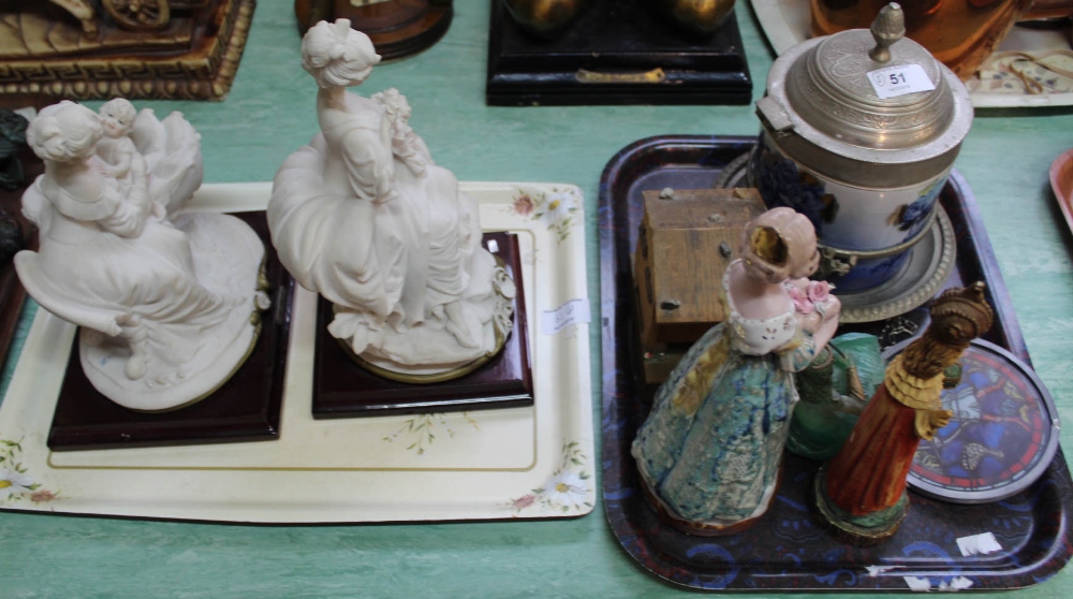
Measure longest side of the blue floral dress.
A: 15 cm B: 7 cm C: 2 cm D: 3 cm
A: 15 cm
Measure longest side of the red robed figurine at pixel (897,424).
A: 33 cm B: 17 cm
B: 17 cm
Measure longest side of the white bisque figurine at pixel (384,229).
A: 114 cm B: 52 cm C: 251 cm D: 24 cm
D: 24 cm
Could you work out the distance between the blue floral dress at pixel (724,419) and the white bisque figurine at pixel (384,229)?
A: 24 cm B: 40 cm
A: 24 cm
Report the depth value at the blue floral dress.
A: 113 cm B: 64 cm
B: 64 cm
